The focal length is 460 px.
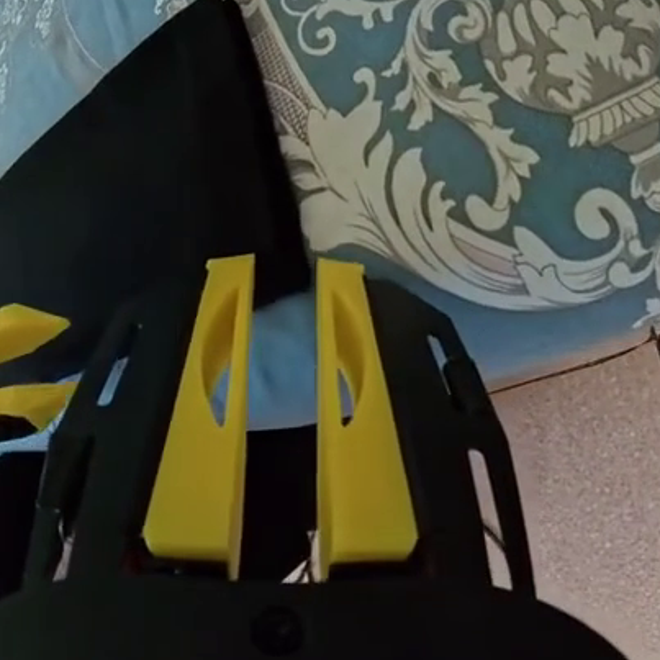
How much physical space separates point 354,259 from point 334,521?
0.10 metres

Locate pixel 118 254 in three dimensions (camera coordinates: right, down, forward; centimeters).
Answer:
(-10.5, -3.6, 21.3)

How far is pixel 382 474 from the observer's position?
0.241 ft

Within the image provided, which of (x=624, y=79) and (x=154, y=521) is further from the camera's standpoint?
(x=624, y=79)

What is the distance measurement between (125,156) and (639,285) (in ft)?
0.74

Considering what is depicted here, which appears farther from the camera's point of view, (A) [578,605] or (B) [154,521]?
(A) [578,605]

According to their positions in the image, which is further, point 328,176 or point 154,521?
point 328,176

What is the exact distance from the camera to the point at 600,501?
1.760ft

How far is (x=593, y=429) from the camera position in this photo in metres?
0.53

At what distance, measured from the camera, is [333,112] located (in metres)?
0.15

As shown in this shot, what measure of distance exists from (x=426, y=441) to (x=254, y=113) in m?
0.14

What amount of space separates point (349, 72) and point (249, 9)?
66 mm

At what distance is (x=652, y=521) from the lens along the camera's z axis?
1.648ft

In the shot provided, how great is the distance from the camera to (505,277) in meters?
0.14

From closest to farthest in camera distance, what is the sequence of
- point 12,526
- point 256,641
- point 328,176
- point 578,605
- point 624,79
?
point 256,641
point 624,79
point 328,176
point 12,526
point 578,605

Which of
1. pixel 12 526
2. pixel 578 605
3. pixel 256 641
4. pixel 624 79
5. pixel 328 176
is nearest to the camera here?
pixel 256 641

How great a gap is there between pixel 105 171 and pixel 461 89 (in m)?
0.18

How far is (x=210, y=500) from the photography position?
66 millimetres

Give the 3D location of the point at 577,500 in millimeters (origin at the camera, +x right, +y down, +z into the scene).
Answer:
(328, 229, 552)

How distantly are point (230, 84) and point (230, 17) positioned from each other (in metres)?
0.04

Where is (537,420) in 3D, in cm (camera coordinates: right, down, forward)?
(26.7, 11.9, 56.4)

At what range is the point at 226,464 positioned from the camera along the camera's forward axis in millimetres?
71

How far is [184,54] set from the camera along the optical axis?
17.9 centimetres
